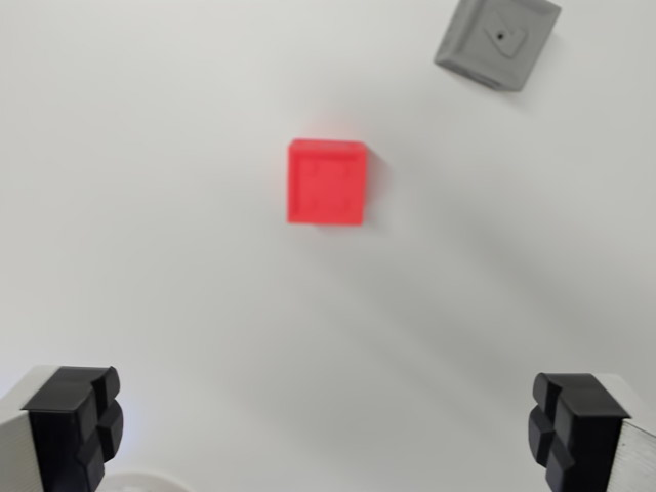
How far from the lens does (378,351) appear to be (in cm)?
44.9

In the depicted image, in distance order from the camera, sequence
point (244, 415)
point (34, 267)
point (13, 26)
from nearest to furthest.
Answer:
1. point (13, 26)
2. point (34, 267)
3. point (244, 415)

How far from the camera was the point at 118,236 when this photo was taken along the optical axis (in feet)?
1.38

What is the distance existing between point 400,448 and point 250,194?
266 millimetres

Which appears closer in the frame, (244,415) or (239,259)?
(239,259)

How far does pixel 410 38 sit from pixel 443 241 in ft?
0.51

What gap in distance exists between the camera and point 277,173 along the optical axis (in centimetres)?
40.6

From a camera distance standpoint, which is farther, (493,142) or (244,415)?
(244,415)

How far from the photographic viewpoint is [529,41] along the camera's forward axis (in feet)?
1.09

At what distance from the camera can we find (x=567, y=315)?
17.30 inches

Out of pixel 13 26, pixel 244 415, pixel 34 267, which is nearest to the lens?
pixel 13 26

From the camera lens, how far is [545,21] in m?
0.33

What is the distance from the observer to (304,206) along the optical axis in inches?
14.14

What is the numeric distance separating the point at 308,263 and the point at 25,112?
0.24 metres

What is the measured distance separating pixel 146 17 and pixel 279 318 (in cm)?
25.0

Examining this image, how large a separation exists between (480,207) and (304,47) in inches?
7.15

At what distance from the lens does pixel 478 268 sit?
428 millimetres

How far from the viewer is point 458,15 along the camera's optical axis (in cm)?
35.2

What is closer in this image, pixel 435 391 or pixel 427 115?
pixel 427 115

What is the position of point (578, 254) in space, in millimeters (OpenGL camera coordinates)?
(197, -6, -424)

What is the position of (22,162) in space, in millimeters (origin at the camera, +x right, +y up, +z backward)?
(-242, 66, -403)

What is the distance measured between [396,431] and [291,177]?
258mm

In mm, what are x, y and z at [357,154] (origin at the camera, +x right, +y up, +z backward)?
(15, 64, -354)
